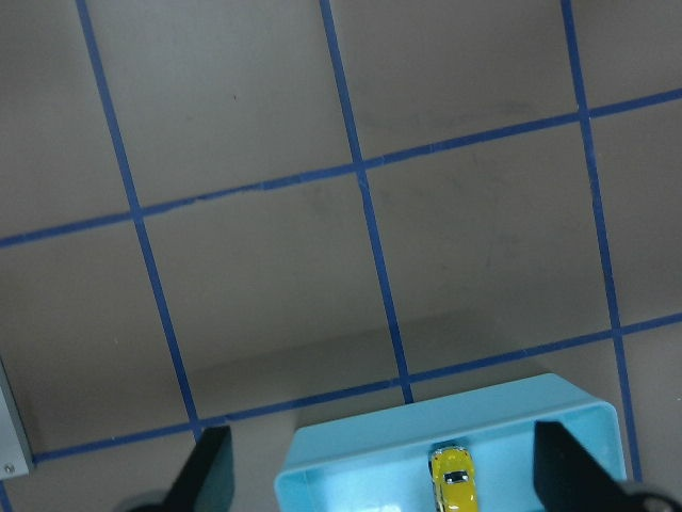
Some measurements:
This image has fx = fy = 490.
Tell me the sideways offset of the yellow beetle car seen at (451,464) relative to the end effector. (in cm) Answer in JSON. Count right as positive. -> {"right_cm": 9.7}
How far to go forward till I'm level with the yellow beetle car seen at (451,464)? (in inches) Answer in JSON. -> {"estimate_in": 12.9}
